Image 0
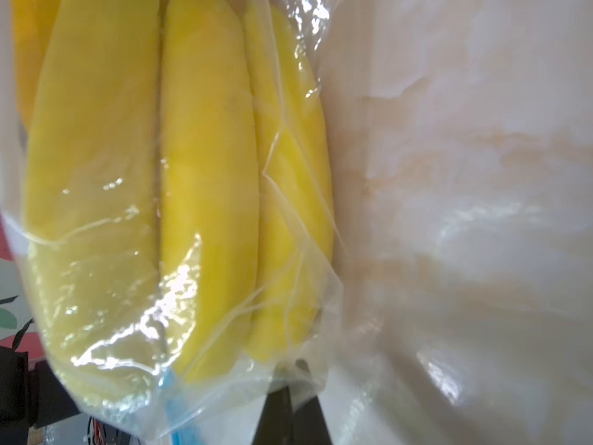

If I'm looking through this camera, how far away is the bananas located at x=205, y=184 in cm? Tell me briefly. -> 7.3 centimetres from the camera.
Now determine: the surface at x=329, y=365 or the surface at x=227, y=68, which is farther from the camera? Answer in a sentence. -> The surface at x=329, y=365 is the more distant one.
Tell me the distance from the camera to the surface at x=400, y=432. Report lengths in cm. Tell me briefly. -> Depth: 10.1 centimetres.
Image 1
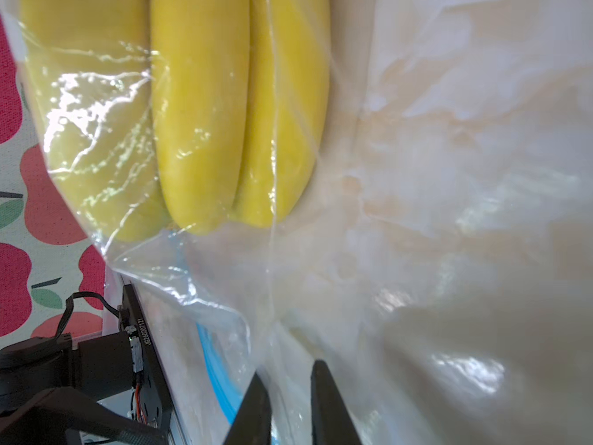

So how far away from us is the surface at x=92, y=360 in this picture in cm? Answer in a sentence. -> The depth is 29.8 centimetres.
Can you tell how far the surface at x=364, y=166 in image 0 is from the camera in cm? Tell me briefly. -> Maybe 9.6 centimetres.
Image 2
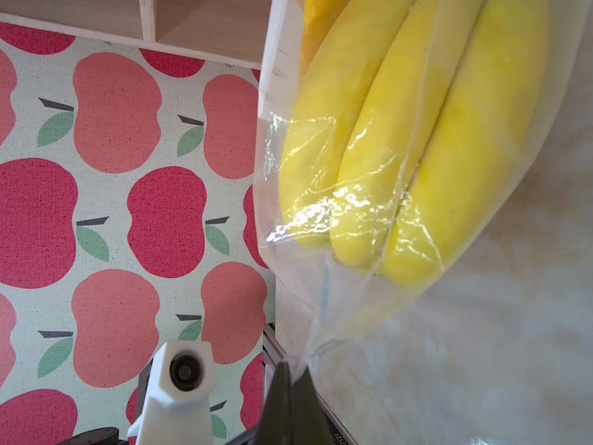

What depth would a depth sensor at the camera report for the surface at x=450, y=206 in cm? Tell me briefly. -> About 11.0 centimetres.
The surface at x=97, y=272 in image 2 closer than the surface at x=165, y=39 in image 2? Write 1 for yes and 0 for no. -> 0
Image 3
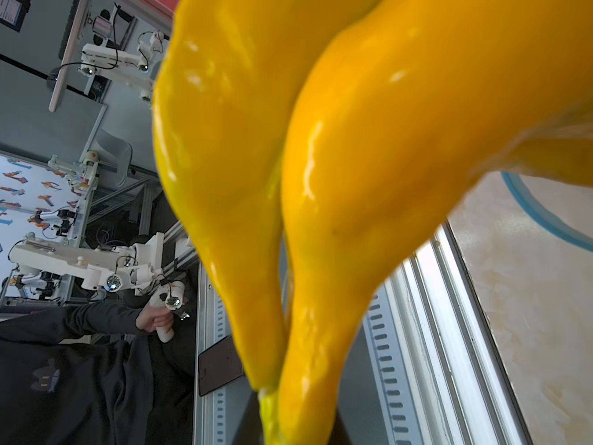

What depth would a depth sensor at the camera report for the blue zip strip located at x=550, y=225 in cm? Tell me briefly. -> Roughly 26.8 centimetres from the viewpoint.
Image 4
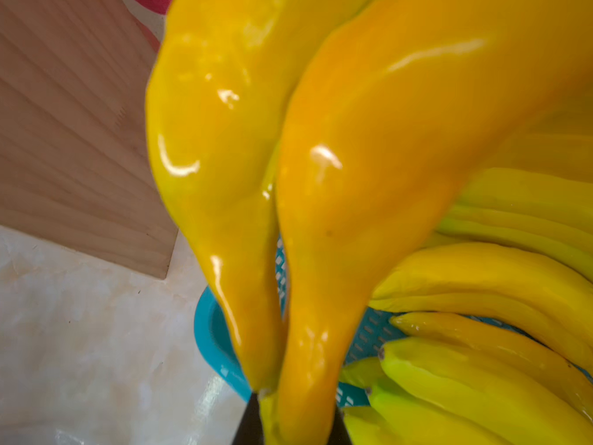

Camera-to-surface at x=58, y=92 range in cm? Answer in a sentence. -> Its depth is about 19.5 centimetres.
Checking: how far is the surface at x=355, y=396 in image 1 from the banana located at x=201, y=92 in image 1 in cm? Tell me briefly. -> roughly 11.2 centimetres
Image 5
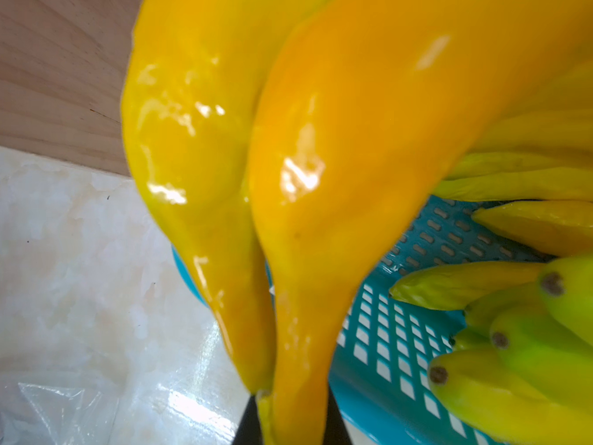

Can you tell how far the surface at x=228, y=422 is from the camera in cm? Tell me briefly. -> Approximately 22.4 centimetres.
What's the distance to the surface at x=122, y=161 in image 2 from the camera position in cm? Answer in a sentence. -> Its depth is about 50.3 centimetres.
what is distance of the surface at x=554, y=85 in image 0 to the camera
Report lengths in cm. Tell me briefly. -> 6.8 centimetres from the camera.
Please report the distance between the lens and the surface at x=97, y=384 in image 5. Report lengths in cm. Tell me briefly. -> Roughly 24.0 centimetres from the viewpoint.
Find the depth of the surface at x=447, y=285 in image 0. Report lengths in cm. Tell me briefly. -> Somewhere near 8.5 centimetres.
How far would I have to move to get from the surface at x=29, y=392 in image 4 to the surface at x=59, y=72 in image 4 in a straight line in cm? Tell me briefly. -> Close to 31.5 centimetres.
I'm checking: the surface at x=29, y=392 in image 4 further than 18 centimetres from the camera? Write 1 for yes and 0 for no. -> 1
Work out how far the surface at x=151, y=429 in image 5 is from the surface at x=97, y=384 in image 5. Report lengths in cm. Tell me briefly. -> Roughly 5.7 centimetres in a straight line.
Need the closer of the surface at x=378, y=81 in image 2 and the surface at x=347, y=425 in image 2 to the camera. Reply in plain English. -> The surface at x=378, y=81 in image 2, by the look of it.
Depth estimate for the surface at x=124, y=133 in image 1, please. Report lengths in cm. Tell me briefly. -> About 9.4 centimetres.
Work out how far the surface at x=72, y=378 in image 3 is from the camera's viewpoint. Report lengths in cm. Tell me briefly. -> About 79.7 centimetres.
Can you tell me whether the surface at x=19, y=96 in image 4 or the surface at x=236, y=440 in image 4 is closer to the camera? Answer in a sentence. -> The surface at x=236, y=440 in image 4 sits closer.
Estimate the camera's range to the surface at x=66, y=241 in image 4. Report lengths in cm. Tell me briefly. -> Around 21.3 centimetres.
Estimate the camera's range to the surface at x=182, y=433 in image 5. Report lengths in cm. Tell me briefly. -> 22.9 centimetres from the camera.
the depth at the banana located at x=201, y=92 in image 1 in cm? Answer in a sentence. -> I'd say 8.9 centimetres.
